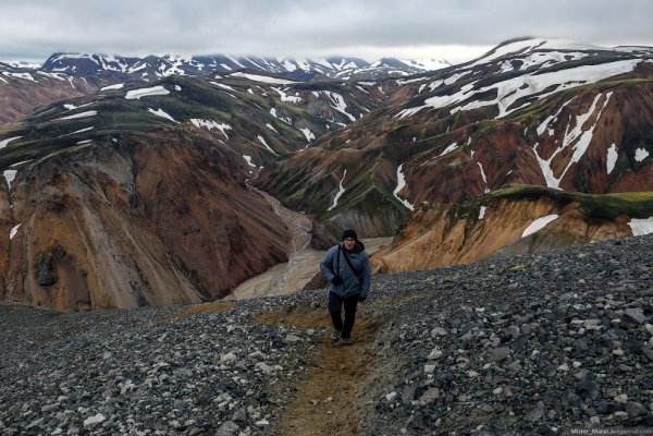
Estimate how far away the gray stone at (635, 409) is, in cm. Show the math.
Opposite edges: (625, 409), (646, 409)
Physical span ≈ 31.0 cm
Span in pixels = 646 - 625 = 21 px
Focal length ≈ 480 px
Depth = focal length × physical span / span in pixels = 480 × 31.0 / 21 = 708.6 cm
